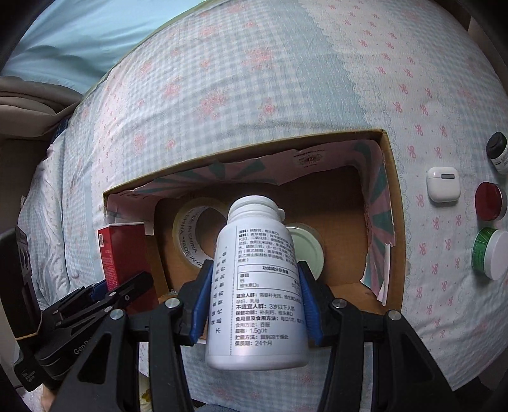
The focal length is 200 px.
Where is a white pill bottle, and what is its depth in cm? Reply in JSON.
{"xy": [256, 318], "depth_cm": 7.2}
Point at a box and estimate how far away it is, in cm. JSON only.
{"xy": [327, 199], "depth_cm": 21.1}
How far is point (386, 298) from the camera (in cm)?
12.4
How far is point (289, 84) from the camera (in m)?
0.213
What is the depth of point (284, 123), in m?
0.220
